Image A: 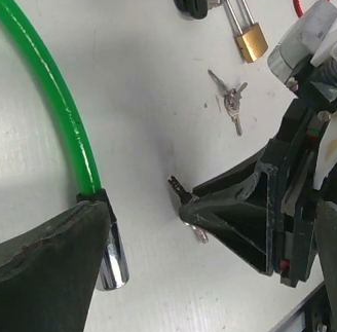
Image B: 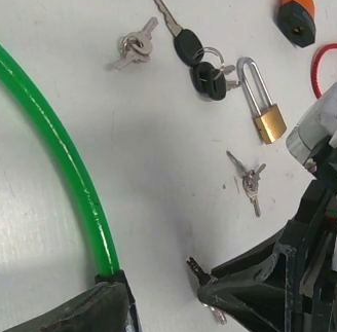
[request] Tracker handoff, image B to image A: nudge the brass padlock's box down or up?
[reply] up
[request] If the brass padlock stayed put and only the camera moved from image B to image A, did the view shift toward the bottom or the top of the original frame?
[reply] the bottom
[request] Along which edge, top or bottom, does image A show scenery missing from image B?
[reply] bottom
